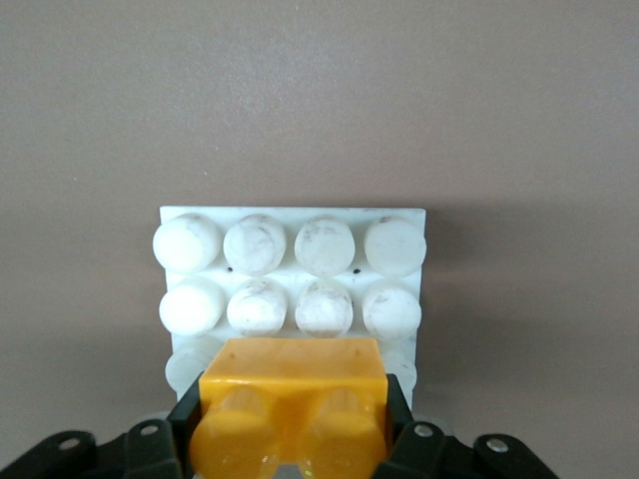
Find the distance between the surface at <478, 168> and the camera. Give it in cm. Close to 18.8cm.
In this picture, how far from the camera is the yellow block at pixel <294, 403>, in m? Roughly 0.125m.
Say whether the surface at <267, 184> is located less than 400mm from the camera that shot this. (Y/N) Y
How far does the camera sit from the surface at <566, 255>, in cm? Roughly 19.7cm from the viewpoint.
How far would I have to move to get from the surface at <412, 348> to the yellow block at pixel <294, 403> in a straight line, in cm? Best guess: 9.6cm.
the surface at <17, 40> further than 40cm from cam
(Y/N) N
